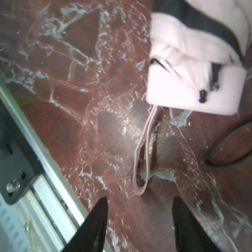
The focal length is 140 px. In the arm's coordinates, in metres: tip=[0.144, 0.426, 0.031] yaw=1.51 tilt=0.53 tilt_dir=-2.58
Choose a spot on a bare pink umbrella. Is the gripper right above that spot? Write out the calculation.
Bare pink umbrella: at (194, 87)
Going straight down, the gripper lands at: (149, 187)
Offset right in the picture ≈ 0.033 m
Offset up in the picture ≈ 0.069 m
Picture right, in the arm's axes = (cos(yaw), sin(yaw)) = (cos(1.51), sin(1.51)) = (0.061, 0.998)
Picture up, in the arm's axes = (-sin(yaw), cos(yaw)) = (-0.998, 0.061)
Move = offset right × picture right + offset up × picture up = 0.033 × (0.061, 0.998) + 0.069 × (-0.998, 0.061) = (-0.067, 0.037) m
New position = tip + move = (0.144, 0.426) + (-0.067, 0.037) = (0.077, 0.463) m
Distance to move = √((-0.067)² + 0.037²) = 0.077 m
Lined up (within 0.02 m)? 0.077 ≥ 0.02, so no
